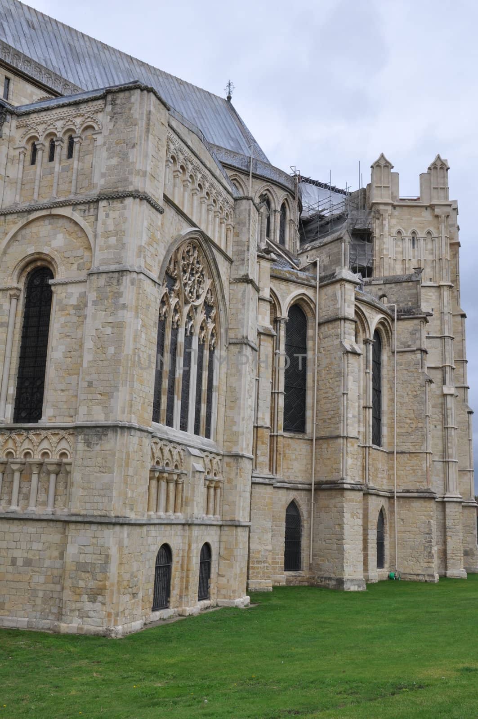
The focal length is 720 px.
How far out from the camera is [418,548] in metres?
31.0

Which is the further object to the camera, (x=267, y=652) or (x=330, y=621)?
(x=330, y=621)

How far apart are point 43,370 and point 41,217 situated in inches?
143

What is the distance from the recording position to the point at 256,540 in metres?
23.5

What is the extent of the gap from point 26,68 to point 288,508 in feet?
56.7

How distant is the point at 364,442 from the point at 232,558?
38.0 feet

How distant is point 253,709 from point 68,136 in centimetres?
1340

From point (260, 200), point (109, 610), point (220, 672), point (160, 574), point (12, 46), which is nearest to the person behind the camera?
point (220, 672)

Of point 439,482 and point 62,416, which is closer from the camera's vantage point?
point 62,416

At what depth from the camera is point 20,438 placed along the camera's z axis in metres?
15.8

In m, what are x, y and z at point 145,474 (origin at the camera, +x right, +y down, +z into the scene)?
(-2.02, 2.49, 15.65)

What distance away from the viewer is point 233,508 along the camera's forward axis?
67.4ft

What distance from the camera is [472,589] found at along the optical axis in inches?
1062

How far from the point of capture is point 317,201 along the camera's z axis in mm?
50281

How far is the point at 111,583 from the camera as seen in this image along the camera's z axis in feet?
47.0

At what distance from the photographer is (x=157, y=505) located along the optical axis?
670 inches

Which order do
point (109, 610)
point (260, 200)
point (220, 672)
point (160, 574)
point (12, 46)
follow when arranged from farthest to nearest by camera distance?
point (260, 200)
point (12, 46)
point (160, 574)
point (109, 610)
point (220, 672)

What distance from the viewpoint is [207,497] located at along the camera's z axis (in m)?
19.9

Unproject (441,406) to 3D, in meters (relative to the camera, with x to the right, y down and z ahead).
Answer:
(10.59, 2.48, 37.84)

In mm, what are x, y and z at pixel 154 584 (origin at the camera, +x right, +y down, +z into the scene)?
(-1939, 5161, 16578)

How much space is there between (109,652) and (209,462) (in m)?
7.74

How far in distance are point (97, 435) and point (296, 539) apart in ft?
45.1
